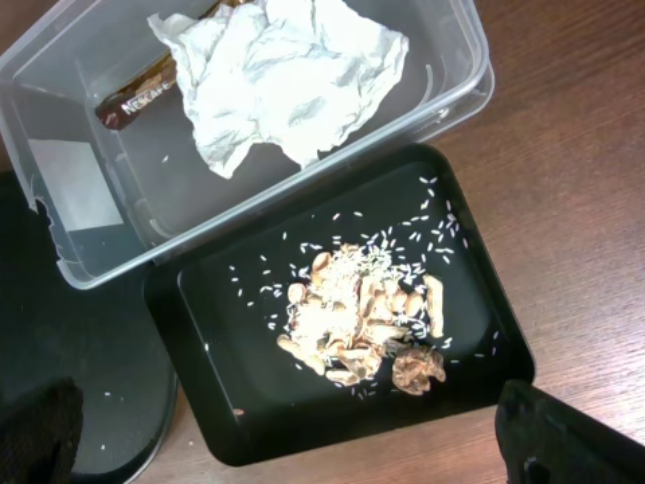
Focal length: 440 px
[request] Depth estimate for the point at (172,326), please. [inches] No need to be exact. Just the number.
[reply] 15
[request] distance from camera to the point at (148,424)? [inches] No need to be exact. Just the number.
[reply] 17
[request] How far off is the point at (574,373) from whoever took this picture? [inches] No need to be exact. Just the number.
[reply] 13
